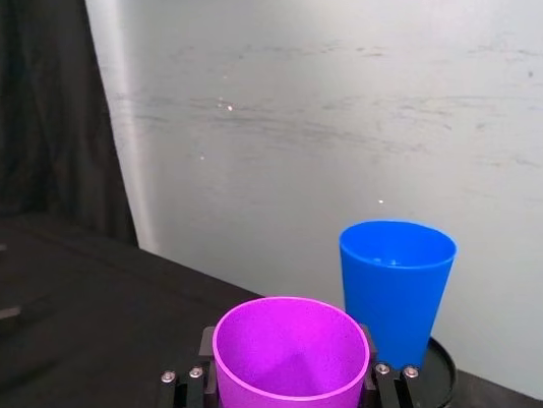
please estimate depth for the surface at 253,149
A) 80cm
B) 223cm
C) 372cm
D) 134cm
A
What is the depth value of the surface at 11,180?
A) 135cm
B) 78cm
B
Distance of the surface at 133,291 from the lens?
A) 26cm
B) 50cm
B
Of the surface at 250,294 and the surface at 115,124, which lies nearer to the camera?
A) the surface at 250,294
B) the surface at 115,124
A
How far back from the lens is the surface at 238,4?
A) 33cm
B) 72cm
B
